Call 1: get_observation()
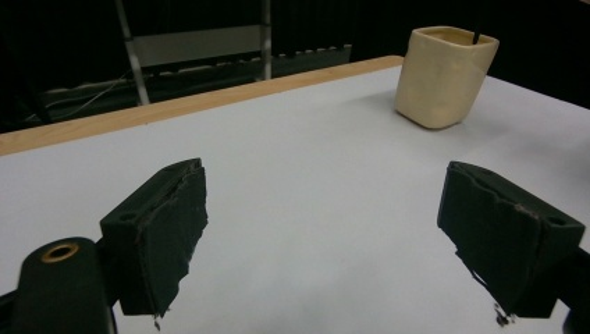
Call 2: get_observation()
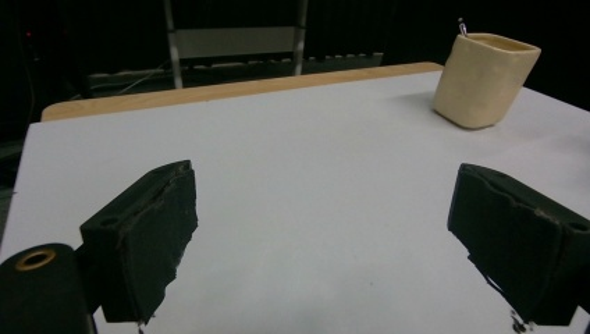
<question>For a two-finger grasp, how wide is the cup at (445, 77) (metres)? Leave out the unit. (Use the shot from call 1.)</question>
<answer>0.098</answer>
